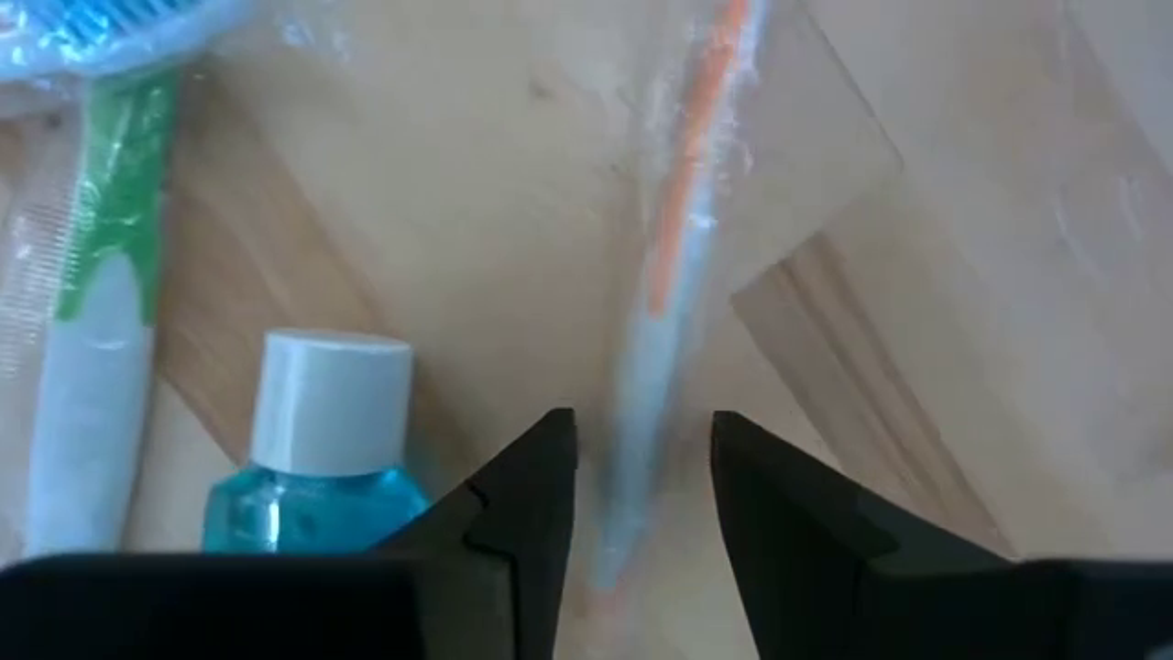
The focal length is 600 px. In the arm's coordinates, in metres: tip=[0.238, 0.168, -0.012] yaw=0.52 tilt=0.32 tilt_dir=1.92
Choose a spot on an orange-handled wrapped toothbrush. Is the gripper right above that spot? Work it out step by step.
Orange-handled wrapped toothbrush: pixel (675, 239)
Where the gripper would land: (644, 432)
Error right in the image ≈ 0.005 m
Error up in the image ≈ 0.035 m
Image right, in the arm's axes = (cos(yaw), sin(yaw)) = (cos(0.52), sin(0.52)) = (0.868, 0.497)
Image up, in the arm's axes = (-sin(yaw), cos(yaw)) = (-0.497, 0.868)
Move = error right * image right + error up * image up = 0.005 * (0.868, 0.497) + 0.035 * (-0.497, 0.868) = (-0.013, 0.033) m
New position = tip + move = (0.238, 0.168) + (-0.013, 0.033) = (0.225, 0.201) m
Distance to move = sqrt((-0.013)^2 + 0.033^2) = 0.035 m
Lined up (within 0.02 m)? 0.035 >= 0.02, so no
